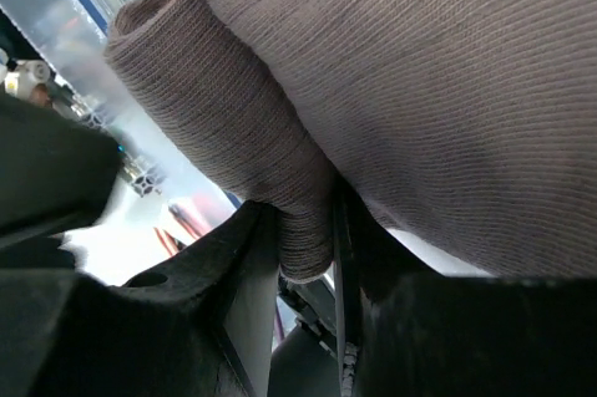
distance left right from fingers to the taupe fabric seen at (475, 9)? Give it in millimeters. Number only. Count left as positive.
Answer: -25
How far away from the viewer does the taupe fabric seen at (475, 9) sit? Give it in millimeters. Number only.
Answer: 65
